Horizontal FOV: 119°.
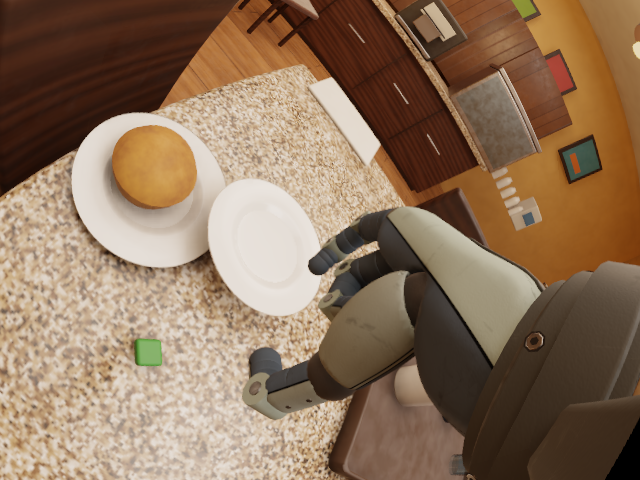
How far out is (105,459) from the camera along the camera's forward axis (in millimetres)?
189

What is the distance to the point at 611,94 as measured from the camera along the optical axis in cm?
257.0

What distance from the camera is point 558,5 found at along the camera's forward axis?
2.278 m

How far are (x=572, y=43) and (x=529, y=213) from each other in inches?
98.35

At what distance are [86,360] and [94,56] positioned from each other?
38.5 cm

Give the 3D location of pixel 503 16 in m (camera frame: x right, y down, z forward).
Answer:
(2.269, -2.764, 2.624)

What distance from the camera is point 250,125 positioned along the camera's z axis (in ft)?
1.672

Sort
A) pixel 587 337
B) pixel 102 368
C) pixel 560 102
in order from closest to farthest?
pixel 587 337, pixel 102 368, pixel 560 102

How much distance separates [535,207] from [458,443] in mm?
3293

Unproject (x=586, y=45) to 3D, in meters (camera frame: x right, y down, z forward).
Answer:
(3.538, -2.582, 2.397)

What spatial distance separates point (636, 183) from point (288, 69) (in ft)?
18.478

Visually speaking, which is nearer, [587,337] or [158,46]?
[587,337]

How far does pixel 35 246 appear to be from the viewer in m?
0.211

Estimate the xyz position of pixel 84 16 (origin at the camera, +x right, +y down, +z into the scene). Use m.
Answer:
(-0.268, -0.255, 0.211)

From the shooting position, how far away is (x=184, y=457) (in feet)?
0.816

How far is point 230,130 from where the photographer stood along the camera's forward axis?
18.46 inches

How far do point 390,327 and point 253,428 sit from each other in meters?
0.338

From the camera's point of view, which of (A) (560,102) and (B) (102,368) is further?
(A) (560,102)

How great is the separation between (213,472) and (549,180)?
514.1 centimetres

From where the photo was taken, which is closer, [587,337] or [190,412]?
[587,337]

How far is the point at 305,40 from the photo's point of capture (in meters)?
2.739

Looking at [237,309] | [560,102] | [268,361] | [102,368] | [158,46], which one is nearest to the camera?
[268,361]

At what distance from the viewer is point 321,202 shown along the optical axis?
588 millimetres
